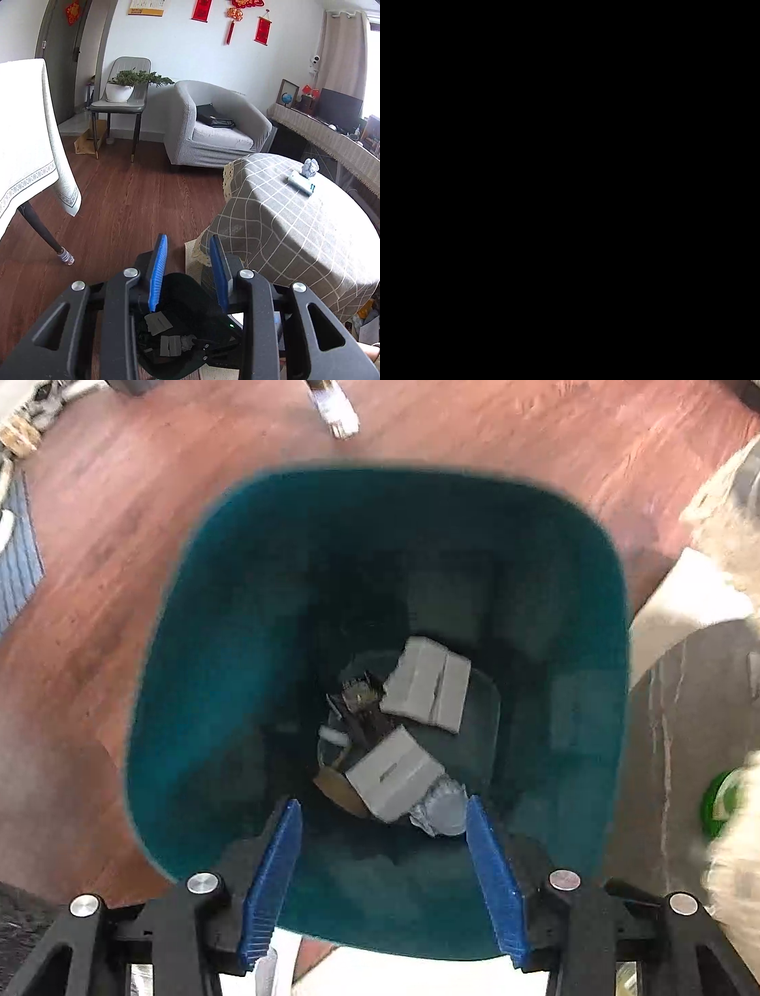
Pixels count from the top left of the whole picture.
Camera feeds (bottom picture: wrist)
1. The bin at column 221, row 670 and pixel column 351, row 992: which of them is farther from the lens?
Looks like pixel column 351, row 992.
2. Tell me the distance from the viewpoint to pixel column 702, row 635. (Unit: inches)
Somewhere near 12 inches.
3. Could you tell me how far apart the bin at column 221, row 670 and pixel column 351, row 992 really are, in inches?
I get 15 inches.
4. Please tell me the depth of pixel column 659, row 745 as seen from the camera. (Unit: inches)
It's about 11 inches away.
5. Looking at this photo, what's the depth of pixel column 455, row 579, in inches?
The camera is 11 inches from pixel column 455, row 579.
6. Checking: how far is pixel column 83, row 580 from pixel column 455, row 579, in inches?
Straight line: 25 inches.
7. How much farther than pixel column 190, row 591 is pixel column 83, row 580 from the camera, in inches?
By about 14 inches.
